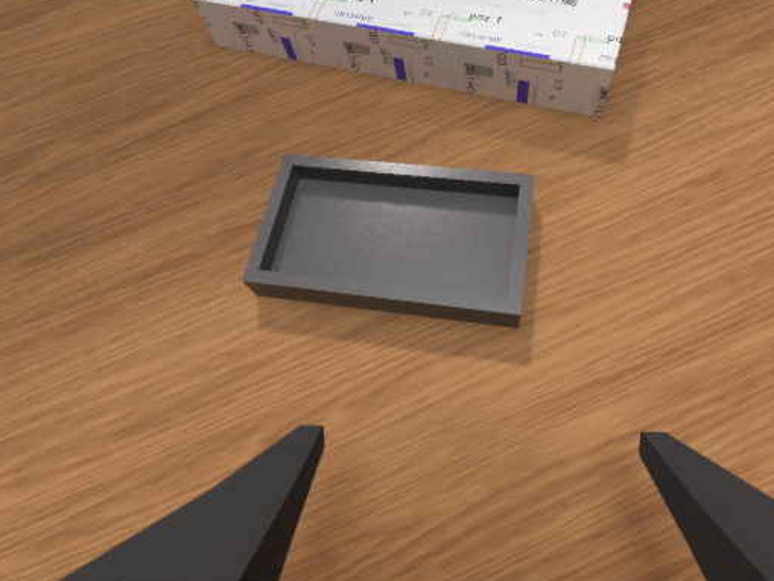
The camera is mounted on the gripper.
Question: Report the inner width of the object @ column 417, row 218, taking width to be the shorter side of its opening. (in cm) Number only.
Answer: 4.8

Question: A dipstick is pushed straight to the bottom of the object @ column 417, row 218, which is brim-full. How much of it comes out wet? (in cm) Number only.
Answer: 1.0

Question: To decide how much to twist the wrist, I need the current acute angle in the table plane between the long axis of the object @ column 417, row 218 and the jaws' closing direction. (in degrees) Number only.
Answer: 8

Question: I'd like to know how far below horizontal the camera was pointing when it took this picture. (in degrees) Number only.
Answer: 66

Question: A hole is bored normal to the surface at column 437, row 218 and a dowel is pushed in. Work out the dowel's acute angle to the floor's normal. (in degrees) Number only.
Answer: 0

